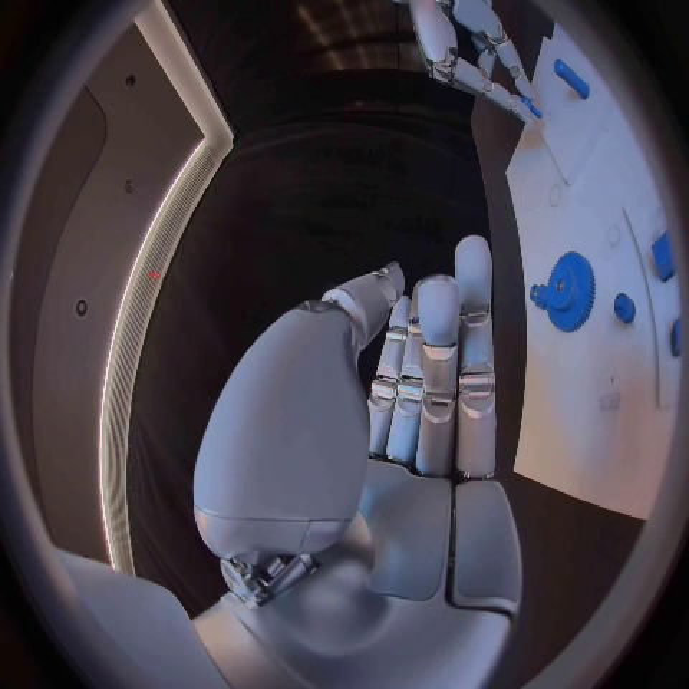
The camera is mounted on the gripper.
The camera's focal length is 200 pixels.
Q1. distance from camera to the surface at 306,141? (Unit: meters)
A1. 0.817

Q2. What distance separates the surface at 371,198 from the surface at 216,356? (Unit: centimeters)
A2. 81.7

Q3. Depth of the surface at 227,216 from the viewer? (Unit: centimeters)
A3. 84.4

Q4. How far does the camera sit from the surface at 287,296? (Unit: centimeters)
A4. 68.6

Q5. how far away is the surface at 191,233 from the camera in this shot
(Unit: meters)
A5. 0.903

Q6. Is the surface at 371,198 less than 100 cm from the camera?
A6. yes

